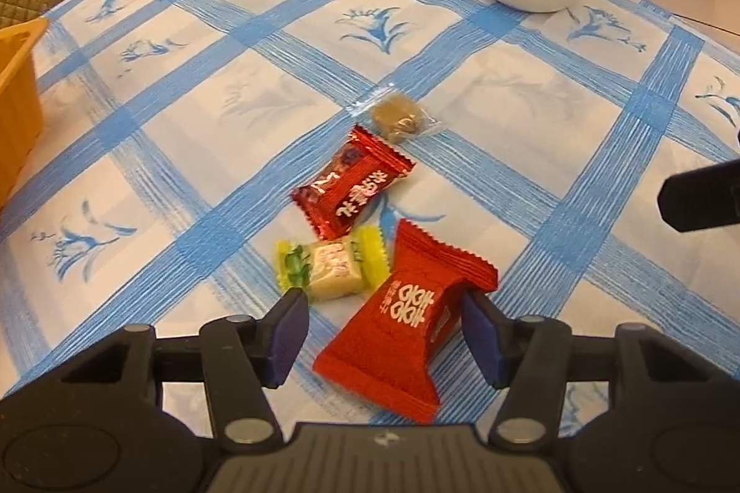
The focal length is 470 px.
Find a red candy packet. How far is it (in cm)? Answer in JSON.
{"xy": [378, 356], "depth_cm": 14.3}
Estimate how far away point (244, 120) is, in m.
0.246
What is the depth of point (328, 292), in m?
0.180
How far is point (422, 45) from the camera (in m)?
0.278
